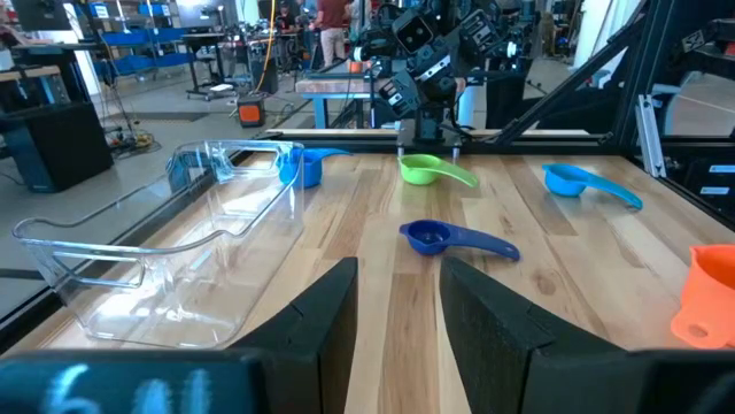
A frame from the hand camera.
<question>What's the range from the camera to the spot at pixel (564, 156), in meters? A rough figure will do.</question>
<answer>0.71 m.</answer>
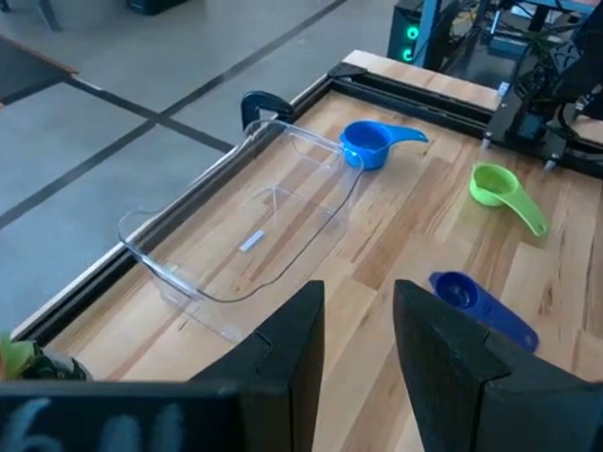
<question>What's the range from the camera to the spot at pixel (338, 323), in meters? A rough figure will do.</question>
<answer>0.46 m.</answer>
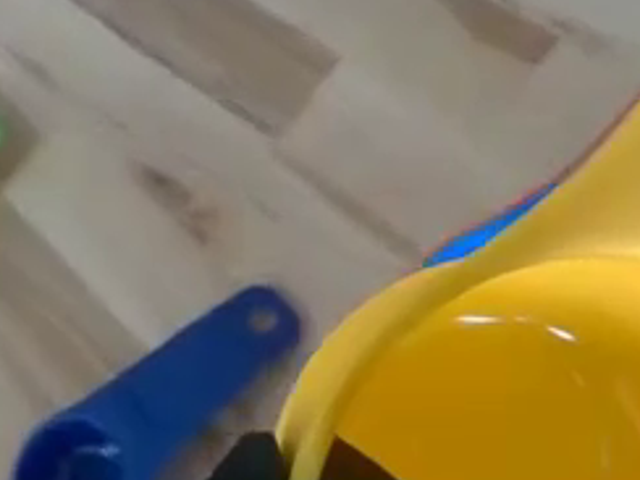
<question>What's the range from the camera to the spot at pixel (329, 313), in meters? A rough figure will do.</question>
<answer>0.30 m.</answer>
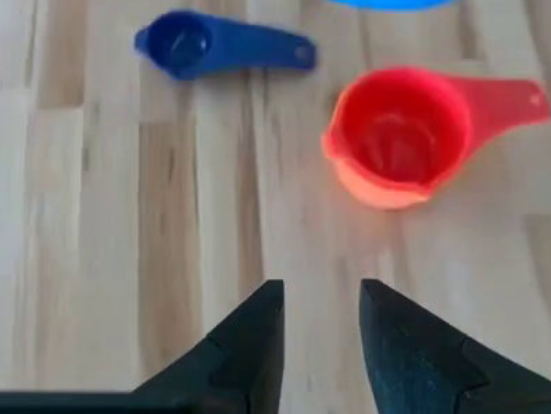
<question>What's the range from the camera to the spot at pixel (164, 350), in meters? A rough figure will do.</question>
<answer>0.30 m.</answer>
